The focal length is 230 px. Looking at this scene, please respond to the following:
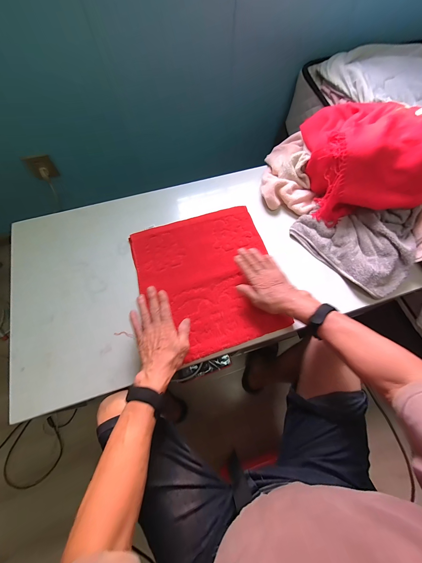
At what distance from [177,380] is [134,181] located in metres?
1.15

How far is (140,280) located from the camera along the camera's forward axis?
0.56m

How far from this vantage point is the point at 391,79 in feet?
2.24

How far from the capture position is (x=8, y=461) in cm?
72.6

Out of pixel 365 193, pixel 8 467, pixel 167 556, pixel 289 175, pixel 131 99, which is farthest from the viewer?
pixel 131 99

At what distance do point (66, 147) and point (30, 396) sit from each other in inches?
45.39

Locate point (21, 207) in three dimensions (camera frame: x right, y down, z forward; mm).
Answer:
(-881, -343, 1073)

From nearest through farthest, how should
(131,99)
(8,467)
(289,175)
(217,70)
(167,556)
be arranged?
(167,556)
(289,175)
(8,467)
(217,70)
(131,99)

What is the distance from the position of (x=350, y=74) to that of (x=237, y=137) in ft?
1.88

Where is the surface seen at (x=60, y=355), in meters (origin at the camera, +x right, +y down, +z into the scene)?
(-0.324, 0.159, 0.497)

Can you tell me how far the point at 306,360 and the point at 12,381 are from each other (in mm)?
630

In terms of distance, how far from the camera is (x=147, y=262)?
0.57 metres

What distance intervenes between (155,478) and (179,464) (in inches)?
1.98

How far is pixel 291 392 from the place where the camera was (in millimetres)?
536

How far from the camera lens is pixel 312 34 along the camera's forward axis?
2.639 ft

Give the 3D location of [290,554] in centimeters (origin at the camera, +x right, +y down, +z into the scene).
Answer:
(8.2, 28.3, 23.9)

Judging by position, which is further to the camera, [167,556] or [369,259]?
[369,259]

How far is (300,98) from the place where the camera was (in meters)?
0.82

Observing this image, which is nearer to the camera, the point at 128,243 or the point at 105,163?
the point at 128,243

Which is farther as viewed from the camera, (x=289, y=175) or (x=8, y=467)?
(x=8, y=467)

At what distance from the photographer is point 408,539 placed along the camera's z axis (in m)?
0.20

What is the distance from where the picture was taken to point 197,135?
124.0 cm

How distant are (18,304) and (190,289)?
392 mm
